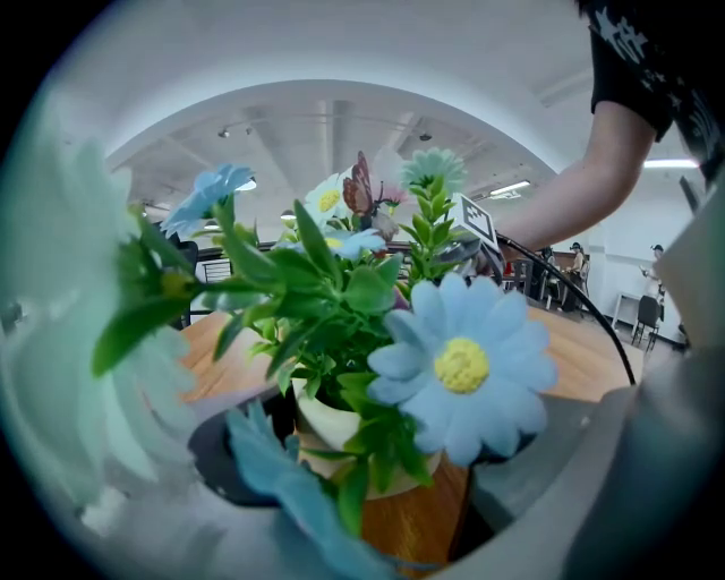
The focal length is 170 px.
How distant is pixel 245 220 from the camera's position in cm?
454.6

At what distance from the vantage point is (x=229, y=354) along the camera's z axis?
0.219 m

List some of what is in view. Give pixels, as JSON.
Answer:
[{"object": "pale pot", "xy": [326, 417]}]
